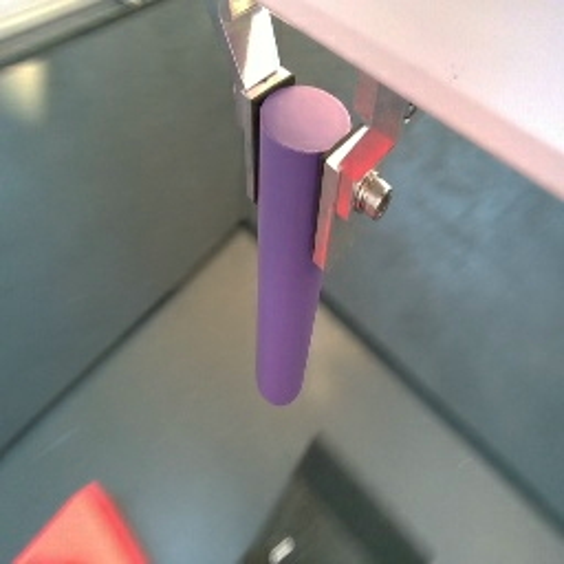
Comparing point (349,514) with point (201,170), the nearer to the camera is point (349,514).
Measured from the camera, point (23,413) is 31.7 centimetres away.
The distance between the camera and point (150,73) comes out to 37.3 centimetres.
The z-distance from the camera to point (78,34) is 33.3 centimetres.
The nearer to the camera, of point (122,534) and point (71,324), is point (122,534).
The real-world distance between point (122,534) and point (349,514) is approximately 19.0 centimetres.
